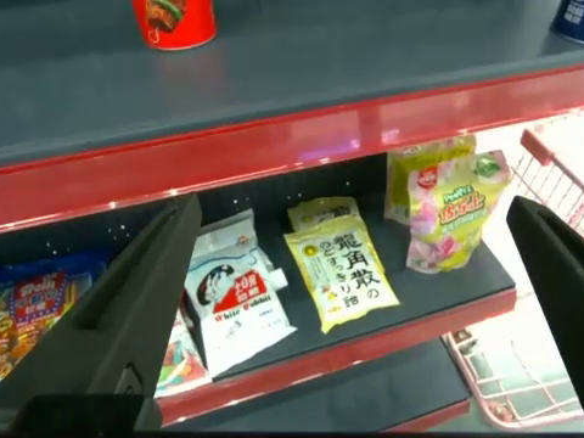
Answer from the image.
- The spot at pixel (x=437, y=375) or the spot at pixel (x=174, y=382), farther from camera?
- The spot at pixel (x=437, y=375).
- How far off is the snack bags @ (x=340, y=274) from whoever took this picture?
- 25.1 inches.
- How far would I have to move to get from the spot at pixel (x=37, y=22) to the snack bags @ (x=340, y=274) in a straight line?
- 19.2 inches.
- Tell me if the spot at pixel (x=209, y=140) is beyond 9 inches from the camera. Return a boolean.
- True
- Give the depth of the spot at pixel (x=116, y=170) relative to the camera.
- 10.7 inches.
